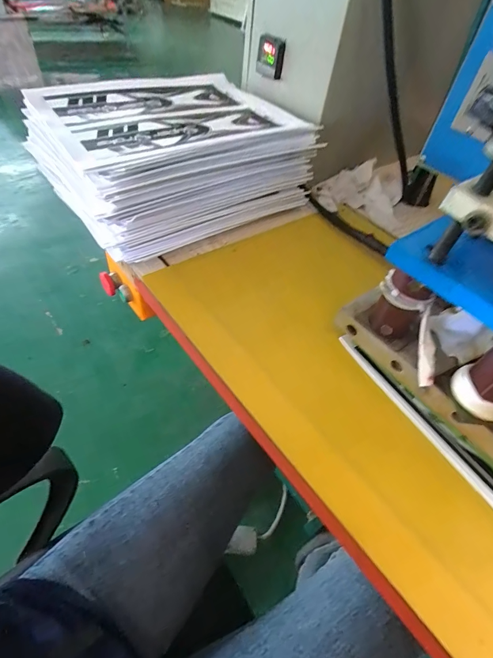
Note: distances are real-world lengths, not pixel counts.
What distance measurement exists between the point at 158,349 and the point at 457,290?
1.253m

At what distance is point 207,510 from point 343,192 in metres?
0.597

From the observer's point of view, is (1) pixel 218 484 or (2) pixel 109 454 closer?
(1) pixel 218 484

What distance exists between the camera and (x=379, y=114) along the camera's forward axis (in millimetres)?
624

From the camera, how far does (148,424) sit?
1256mm

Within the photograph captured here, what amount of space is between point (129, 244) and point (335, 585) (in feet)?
1.609

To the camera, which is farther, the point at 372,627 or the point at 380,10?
the point at 380,10

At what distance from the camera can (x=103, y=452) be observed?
1.209 metres

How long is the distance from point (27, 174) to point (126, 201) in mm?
2179

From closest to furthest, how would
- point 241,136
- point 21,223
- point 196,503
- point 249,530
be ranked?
point 241,136 < point 196,503 < point 249,530 < point 21,223

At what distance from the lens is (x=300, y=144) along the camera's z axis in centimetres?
50.2

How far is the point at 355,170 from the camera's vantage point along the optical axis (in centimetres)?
64.9

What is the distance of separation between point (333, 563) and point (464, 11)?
0.837 metres

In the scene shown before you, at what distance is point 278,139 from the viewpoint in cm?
47.0

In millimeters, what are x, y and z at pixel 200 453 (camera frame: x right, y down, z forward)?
(-72, 195, 542)

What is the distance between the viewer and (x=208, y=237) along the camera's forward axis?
50.1 centimetres

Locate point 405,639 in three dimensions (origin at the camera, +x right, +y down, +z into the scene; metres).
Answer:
(0.172, 0.335, 0.373)

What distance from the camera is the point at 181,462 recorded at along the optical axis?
1.754 feet

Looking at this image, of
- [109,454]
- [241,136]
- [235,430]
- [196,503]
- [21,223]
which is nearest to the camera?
[241,136]

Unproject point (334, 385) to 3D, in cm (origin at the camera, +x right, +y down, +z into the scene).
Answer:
(10.5, 6.8, 41.2)

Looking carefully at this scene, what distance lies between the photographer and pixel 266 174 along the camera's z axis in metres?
0.496

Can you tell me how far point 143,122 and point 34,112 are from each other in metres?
0.139

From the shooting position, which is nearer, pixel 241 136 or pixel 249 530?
pixel 241 136
